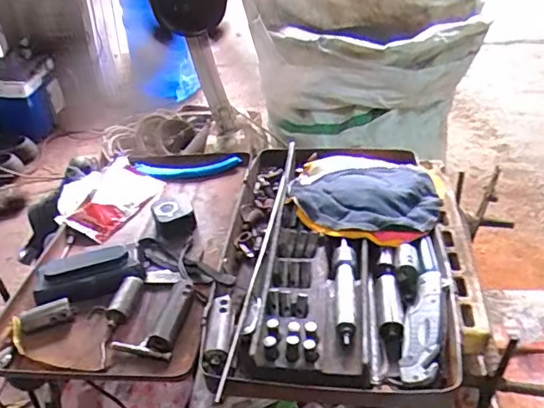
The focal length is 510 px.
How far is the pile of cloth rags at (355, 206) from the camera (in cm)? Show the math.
Opposite edges: (287, 188), (440, 212)
True size ≈ 17.4 cm
Apparent size = √((440 - 287)² + (212 - 188)²) = 155 px
Distance from the camera = focal length × true size / apparent size = 510 × 17.4 / 155 = 57.3 cm
